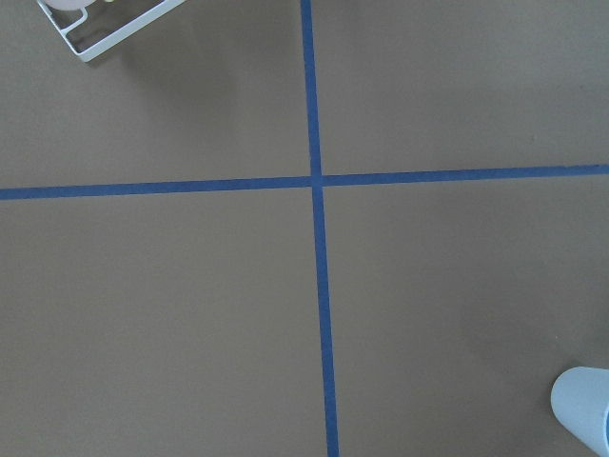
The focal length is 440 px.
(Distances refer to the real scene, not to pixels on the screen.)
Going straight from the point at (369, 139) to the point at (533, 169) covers 15.5 cm.
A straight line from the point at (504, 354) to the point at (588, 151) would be 20.6 cm long.
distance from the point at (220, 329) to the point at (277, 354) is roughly 5.5 cm
